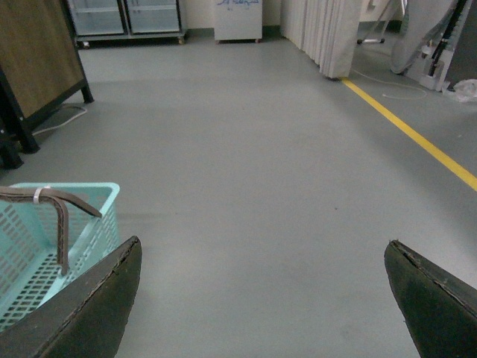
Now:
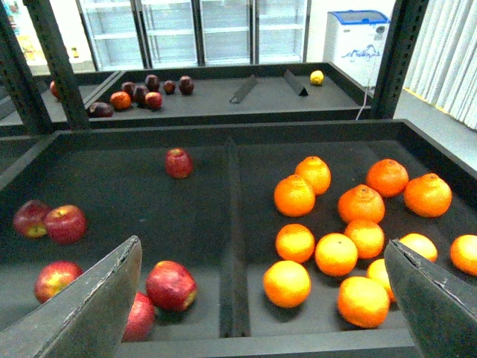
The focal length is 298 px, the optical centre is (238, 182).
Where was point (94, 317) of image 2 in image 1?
on the gripper
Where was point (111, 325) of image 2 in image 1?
on the gripper
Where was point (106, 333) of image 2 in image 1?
on the gripper
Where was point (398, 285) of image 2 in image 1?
on the gripper
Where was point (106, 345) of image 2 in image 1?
on the gripper
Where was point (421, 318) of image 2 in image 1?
on the gripper
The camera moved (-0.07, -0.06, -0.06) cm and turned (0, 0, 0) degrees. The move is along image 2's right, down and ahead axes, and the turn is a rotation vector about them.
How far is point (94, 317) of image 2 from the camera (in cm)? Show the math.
Match in image 1: it moves with the camera, so can't triangulate
Estimated depth ≈ 7.2 cm
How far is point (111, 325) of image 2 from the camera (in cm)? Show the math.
Match in image 1: it moves with the camera, so can't triangulate
Estimated depth ≈ 8.0 cm
